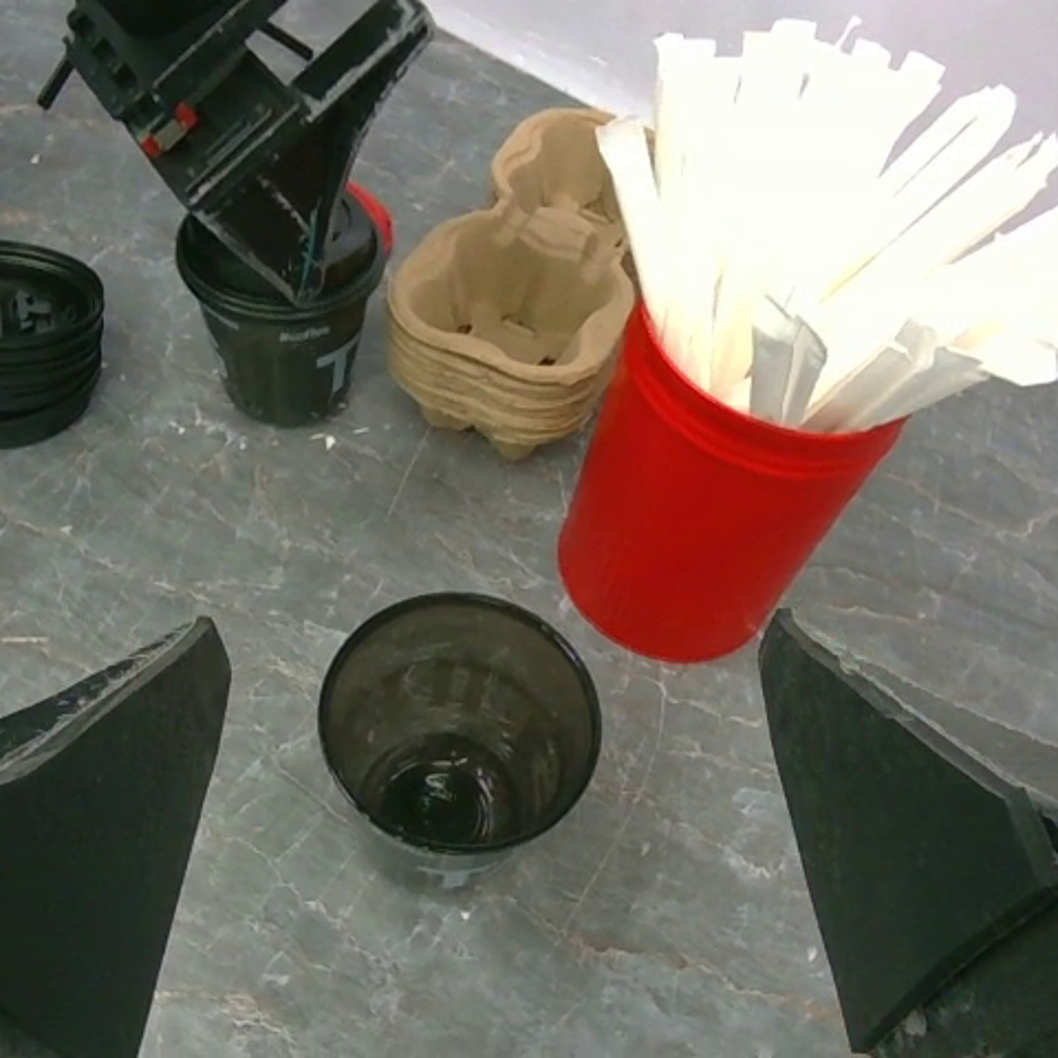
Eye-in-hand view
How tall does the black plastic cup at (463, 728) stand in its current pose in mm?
93 millimetres.
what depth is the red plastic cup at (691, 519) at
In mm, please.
357 millimetres.
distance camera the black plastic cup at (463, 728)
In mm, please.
384 millimetres.
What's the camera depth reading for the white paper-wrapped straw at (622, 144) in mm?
292 millimetres.
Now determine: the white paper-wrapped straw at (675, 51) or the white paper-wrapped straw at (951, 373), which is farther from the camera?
The white paper-wrapped straw at (675, 51).
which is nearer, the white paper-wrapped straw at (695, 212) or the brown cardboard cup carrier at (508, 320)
The white paper-wrapped straw.
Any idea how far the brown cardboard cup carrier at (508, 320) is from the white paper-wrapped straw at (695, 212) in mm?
181 millimetres.
